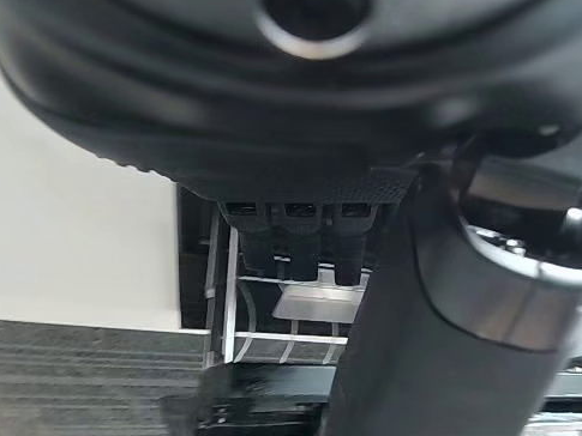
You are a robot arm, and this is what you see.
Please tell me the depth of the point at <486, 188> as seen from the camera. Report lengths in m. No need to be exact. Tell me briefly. From the viewpoint of this photo, the point at <486, 188> is 0.06 m away.
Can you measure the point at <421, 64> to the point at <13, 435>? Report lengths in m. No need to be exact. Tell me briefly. Between the point at <421, 64> and the point at <13, 435>, the distance is 0.80 m.
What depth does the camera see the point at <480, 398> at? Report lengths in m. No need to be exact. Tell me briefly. The depth of the point at <480, 398> is 0.07 m.
